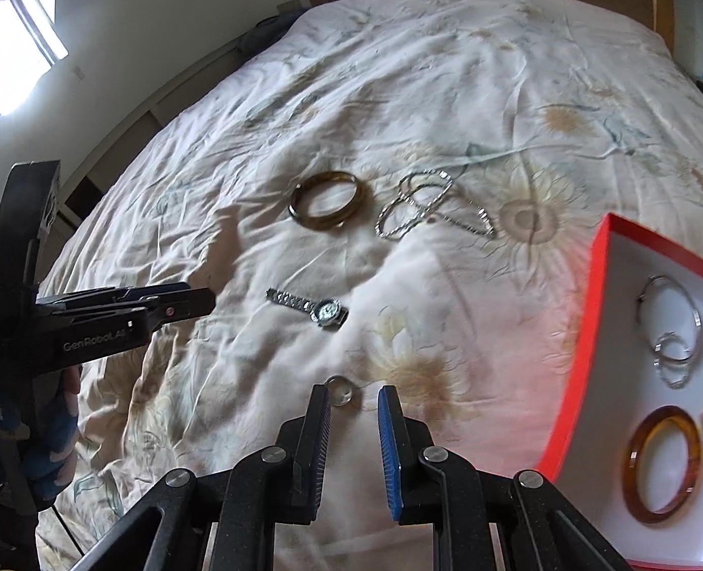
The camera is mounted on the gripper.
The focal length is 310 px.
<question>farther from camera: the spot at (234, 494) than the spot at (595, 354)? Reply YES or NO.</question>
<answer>NO</answer>
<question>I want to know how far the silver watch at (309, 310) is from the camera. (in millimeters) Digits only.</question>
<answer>245</answer>
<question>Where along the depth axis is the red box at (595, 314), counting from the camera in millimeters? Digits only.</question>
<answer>135</answer>
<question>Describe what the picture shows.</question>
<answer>A black gripper is held over a floral-patterned bedcover with a watch, a bangle, a ring and a silvery chain on it, next to a red-rimmed white box holding more jewellery, while another gripper device is visible at the left.</answer>
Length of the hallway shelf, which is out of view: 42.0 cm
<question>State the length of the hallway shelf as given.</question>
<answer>The hallway shelf is given as 42.0 cm long.</answer>
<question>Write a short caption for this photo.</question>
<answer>Jewellery is spread on a floral bedcover beside a red-edged box as a gripper reaches in.</answer>
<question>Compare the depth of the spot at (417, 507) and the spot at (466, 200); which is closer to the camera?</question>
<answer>spot at (417, 507)</answer>
